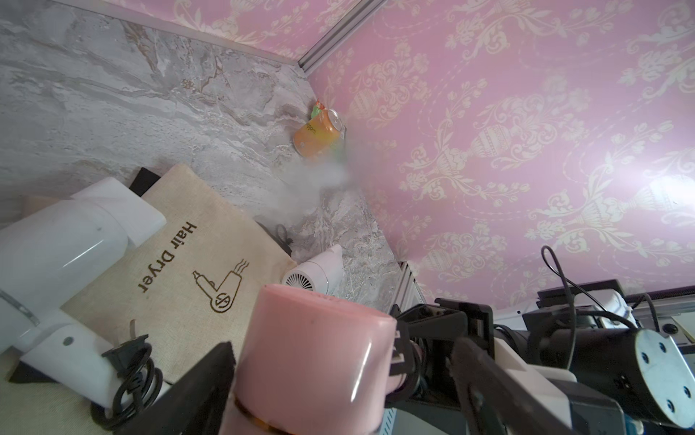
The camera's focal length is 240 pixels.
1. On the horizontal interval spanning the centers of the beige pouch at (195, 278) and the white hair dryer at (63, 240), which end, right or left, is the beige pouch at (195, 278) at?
right
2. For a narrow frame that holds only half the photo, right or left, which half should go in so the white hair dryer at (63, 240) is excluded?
right
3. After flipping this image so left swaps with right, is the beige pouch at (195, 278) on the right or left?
right
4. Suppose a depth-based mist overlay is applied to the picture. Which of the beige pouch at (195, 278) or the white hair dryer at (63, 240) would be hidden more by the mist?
the beige pouch
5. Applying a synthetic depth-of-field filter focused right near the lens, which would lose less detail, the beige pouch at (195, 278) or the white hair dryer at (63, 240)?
the white hair dryer
